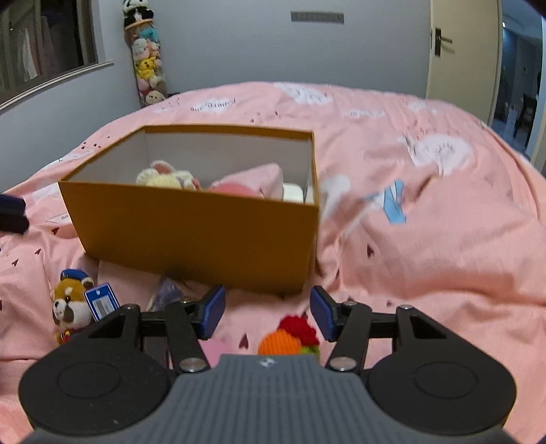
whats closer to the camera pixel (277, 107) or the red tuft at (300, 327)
the red tuft at (300, 327)
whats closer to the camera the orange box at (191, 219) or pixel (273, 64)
the orange box at (191, 219)
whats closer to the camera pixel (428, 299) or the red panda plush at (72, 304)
pixel (428, 299)
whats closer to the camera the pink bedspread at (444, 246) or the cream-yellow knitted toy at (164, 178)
the pink bedspread
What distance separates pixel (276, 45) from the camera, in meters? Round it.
approximately 1.69 m
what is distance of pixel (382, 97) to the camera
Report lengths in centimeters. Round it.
approximately 101 cm
